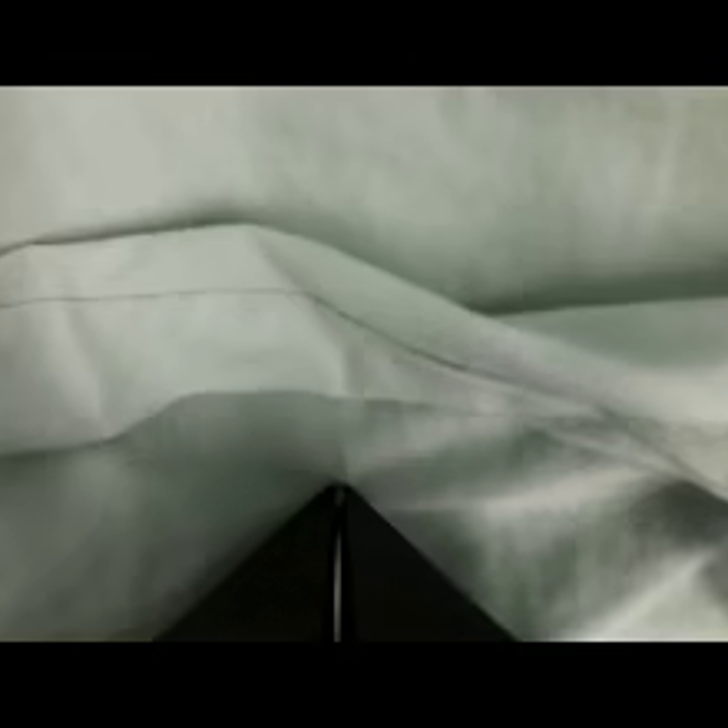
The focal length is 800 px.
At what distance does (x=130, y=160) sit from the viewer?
15.8 cm

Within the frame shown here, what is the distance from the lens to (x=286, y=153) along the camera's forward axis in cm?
16.7

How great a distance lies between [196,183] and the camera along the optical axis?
0.163 meters

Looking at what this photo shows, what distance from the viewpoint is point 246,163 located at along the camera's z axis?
16.5 cm

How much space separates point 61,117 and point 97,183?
14mm

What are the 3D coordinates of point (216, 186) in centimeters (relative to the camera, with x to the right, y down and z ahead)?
(-3.0, -3.7, 16.4)

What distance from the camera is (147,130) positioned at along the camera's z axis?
0.521ft

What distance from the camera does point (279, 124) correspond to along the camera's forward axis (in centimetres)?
16.7

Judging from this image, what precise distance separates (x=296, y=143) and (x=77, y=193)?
4.6 cm

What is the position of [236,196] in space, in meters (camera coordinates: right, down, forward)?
(-0.026, -0.035, 0.165)

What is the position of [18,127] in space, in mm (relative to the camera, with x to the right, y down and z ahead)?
(-64, -44, 146)

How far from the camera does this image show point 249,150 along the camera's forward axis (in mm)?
165

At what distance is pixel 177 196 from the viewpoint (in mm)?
161

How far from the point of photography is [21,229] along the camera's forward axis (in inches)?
5.83
